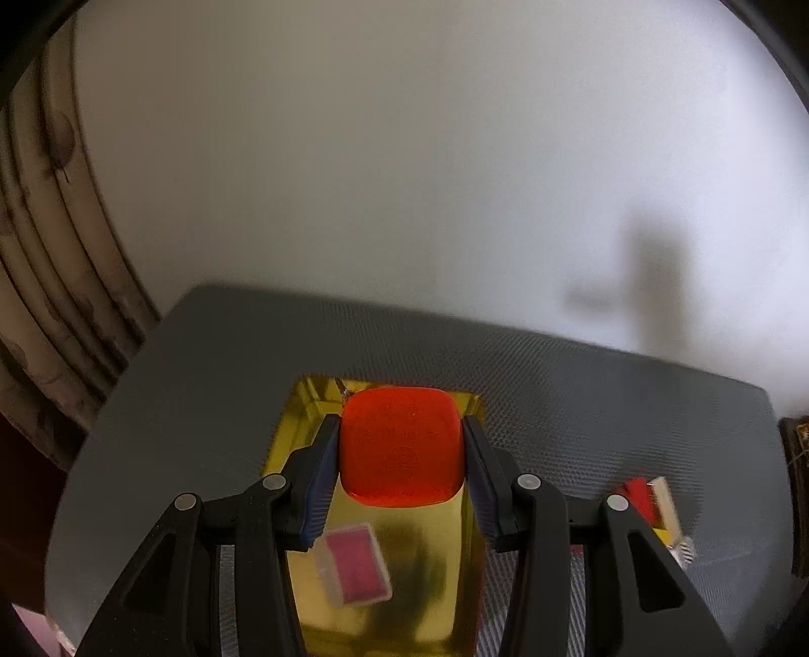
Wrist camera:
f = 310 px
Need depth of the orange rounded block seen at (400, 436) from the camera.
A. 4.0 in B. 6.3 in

A. 4.0 in

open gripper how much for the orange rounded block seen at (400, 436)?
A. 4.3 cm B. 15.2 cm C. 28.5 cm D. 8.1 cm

A. 4.3 cm

